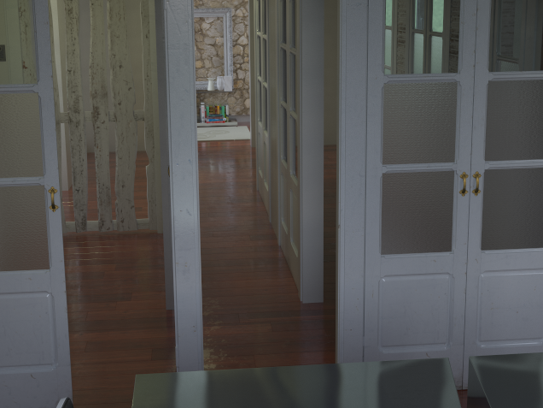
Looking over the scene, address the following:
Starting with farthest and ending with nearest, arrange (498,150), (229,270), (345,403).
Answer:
(229,270) > (498,150) > (345,403)

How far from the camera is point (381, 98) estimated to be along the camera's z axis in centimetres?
354

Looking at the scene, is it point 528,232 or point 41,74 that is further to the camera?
point 528,232

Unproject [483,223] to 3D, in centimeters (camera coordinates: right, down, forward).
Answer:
(104, 9, 378)

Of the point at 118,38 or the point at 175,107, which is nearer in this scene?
the point at 175,107

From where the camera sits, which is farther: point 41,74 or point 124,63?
point 124,63

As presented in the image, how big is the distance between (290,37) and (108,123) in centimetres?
192

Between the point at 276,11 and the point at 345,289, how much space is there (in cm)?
273

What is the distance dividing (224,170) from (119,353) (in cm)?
455

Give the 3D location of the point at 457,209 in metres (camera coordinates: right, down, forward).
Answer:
(0.90, 0.02, 3.73)

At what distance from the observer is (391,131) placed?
3601mm

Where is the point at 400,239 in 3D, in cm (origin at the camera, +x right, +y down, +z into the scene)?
(63, 17, 375)

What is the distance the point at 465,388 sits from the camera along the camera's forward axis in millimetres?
3995

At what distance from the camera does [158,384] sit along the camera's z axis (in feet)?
8.89

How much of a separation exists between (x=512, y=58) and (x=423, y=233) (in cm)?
93

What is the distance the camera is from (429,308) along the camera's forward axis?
152 inches

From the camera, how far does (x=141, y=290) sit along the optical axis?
5.28 m

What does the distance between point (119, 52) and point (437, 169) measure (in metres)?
3.35

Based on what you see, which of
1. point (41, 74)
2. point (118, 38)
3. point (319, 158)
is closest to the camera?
point (41, 74)

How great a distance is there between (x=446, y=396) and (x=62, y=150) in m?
5.99

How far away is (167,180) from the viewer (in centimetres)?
473

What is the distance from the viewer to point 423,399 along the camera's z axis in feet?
8.58

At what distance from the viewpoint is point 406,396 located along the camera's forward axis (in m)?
2.64
